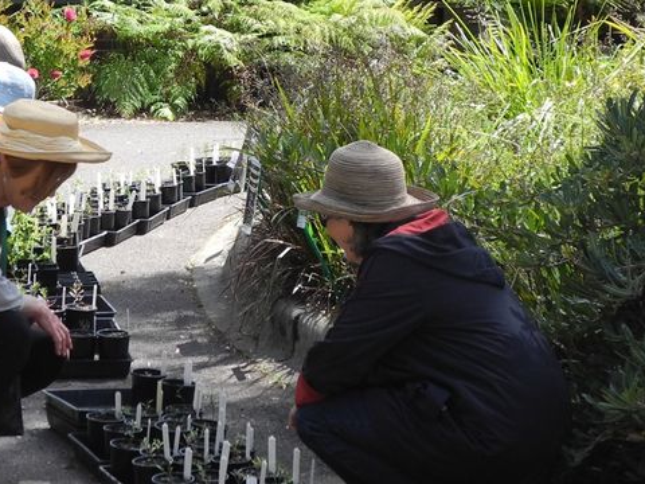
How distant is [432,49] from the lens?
12.6 meters

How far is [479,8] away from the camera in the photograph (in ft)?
55.3

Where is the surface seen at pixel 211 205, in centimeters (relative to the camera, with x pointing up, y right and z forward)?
(24, -71, 1112)

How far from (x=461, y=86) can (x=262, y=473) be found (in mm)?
4579

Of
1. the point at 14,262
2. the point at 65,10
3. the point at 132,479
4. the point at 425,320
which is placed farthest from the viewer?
the point at 65,10

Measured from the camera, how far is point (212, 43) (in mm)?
16555

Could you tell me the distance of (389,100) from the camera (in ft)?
26.0

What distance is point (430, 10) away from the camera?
57.2 ft

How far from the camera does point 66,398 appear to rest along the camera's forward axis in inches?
233

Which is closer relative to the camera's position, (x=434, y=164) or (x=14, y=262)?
(x=434, y=164)

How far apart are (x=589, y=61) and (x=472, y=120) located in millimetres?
1806

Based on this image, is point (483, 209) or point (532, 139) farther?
point (532, 139)

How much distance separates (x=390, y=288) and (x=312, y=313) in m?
2.88

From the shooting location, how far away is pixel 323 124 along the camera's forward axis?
7.78 metres

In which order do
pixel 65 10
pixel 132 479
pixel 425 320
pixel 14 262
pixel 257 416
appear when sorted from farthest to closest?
1. pixel 65 10
2. pixel 14 262
3. pixel 257 416
4. pixel 132 479
5. pixel 425 320

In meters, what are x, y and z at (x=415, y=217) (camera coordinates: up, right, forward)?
(0.06, 0.24, 4.45)

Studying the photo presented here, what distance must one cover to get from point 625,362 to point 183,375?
2.78 meters

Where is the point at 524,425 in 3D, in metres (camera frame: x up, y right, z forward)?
(-0.44, 0.49, 4.21)

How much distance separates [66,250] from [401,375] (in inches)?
154

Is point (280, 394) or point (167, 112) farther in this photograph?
point (167, 112)

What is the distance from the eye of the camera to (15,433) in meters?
5.11

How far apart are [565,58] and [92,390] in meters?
4.47

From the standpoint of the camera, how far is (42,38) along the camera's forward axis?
50.8 feet
